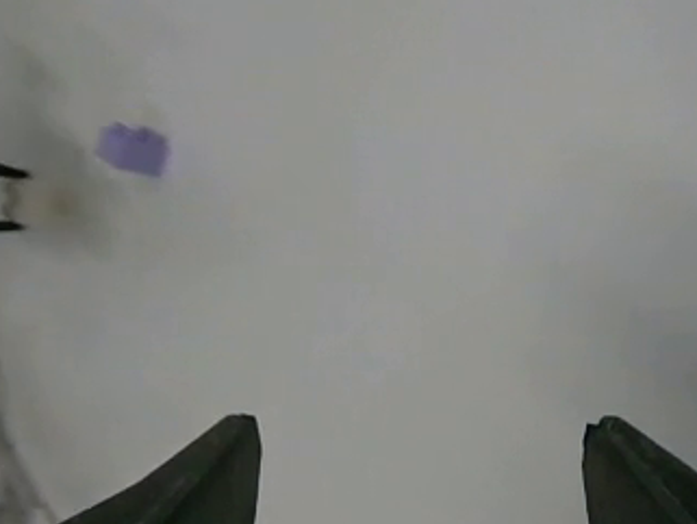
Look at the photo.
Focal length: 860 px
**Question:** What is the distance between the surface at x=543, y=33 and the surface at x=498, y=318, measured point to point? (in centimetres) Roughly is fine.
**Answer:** 12

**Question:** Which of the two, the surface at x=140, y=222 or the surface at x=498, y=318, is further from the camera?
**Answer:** surface at x=140, y=222

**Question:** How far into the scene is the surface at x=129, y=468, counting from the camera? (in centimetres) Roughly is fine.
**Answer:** 57

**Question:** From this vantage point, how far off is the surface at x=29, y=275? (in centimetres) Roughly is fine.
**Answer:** 71

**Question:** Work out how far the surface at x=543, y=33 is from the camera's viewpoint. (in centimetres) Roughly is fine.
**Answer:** 35

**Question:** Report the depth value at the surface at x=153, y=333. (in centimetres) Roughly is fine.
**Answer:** 56

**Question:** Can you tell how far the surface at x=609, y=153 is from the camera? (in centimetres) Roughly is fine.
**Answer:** 32

